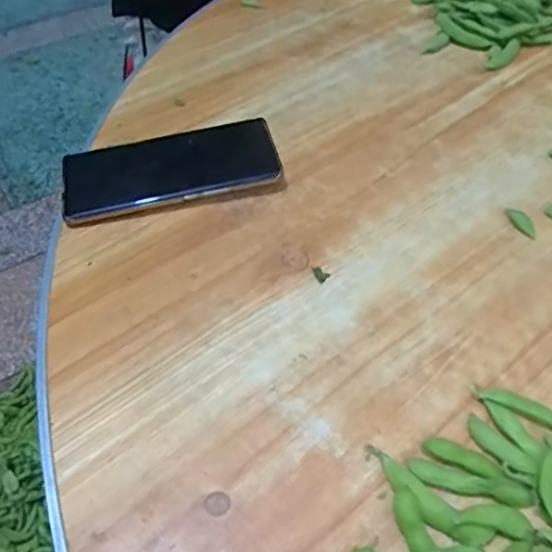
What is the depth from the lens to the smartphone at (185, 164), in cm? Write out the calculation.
Edges: (63, 193), (276, 148)
Physical span across the view ≈ 16.8 cm
Apparent span = √((276 - 63)² + (193 - 148)²) = 218 px
Focal length ≈ 540 px
Depth = focal length × physical span / apparent span = 540 × 16.8 / 218 = 41.6 cm
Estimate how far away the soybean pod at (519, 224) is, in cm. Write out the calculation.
Edges: (505, 208), (534, 238)
Physical span across the view ≈ 3.0 cm
Apparent span = √((534 - 505)² + (238 - 208)²) = 42 px
Depth = focal length × physical span / apparent span = 540 × 3.0 / 42 = 38.6 cm
